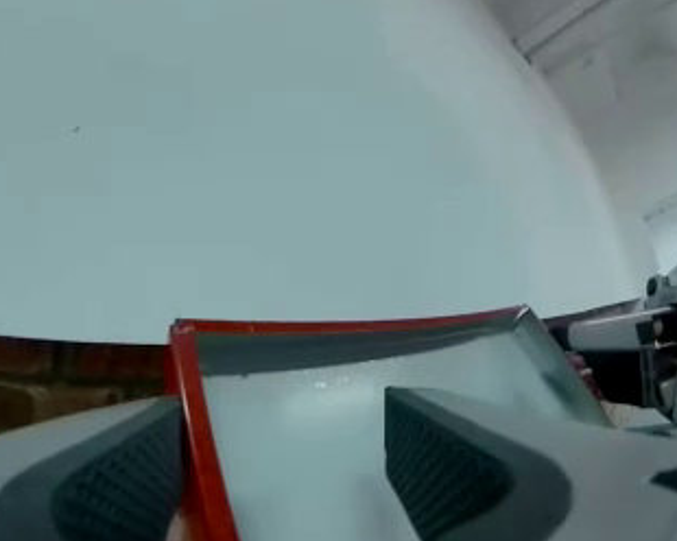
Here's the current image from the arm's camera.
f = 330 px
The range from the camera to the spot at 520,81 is 1100 millimetres.
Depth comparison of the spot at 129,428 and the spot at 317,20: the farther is the spot at 317,20.
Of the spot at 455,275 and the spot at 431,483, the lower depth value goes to the spot at 431,483.
